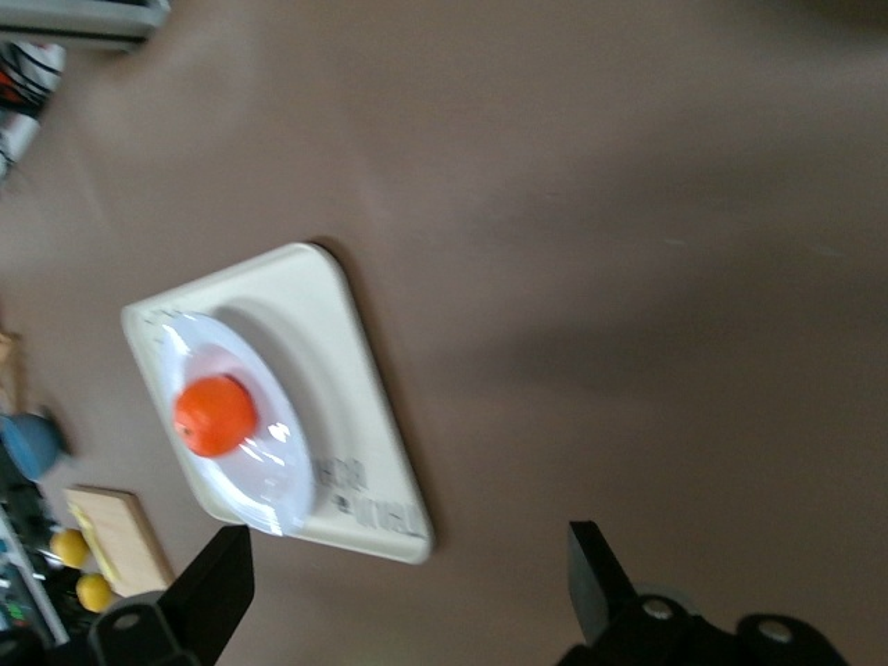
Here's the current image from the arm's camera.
the orange at pixel column 214, row 412 lateral offset from jaws	left by 8 inches
the orange at pixel column 214, row 412 along-axis offset from the jaw tips	12 inches
the plate at pixel column 264, row 479 forward offset from the gripper tips along the gripper's pointing direction	15 inches
